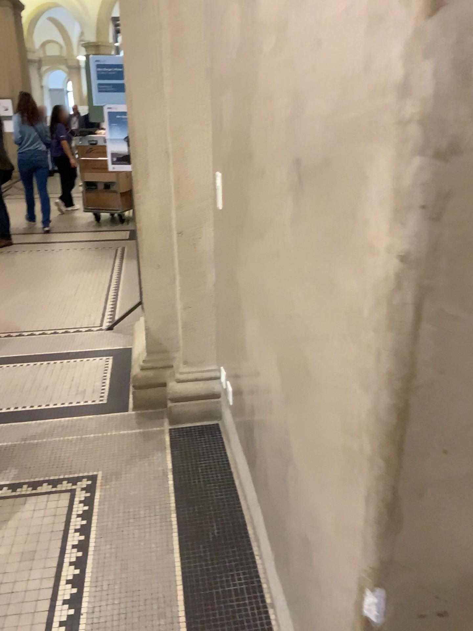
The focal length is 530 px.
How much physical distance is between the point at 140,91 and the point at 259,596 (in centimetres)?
207

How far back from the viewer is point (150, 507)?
6.84 ft

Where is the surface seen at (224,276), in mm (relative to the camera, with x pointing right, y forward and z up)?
(-55, 2189, 156)

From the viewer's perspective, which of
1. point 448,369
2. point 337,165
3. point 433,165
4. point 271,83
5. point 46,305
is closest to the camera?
point 433,165

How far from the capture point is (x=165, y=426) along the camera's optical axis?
2629 millimetres

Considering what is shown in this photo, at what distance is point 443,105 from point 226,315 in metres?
1.67

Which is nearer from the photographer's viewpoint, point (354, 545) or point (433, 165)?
point (433, 165)

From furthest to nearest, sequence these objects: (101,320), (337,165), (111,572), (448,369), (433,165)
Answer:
(101,320) → (111,572) → (337,165) → (448,369) → (433,165)

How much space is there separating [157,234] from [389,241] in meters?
1.98

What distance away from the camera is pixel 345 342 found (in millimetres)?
834

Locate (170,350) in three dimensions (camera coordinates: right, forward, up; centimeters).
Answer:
(-35, 271, -19)

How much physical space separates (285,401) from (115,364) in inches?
84.5

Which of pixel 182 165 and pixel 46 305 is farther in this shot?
pixel 46 305

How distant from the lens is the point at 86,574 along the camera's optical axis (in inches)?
70.3

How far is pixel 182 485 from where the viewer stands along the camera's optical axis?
87.0 inches

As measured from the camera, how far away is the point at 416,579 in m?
0.81

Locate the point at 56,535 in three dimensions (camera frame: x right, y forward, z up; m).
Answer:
(-0.67, 1.95, -0.82)

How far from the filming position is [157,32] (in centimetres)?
222

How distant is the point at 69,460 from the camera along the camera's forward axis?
2381 mm

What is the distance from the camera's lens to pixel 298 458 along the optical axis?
1198 millimetres

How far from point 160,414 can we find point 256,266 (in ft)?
4.70

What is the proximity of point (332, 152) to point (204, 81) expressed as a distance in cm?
154

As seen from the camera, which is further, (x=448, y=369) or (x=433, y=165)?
(x=448, y=369)
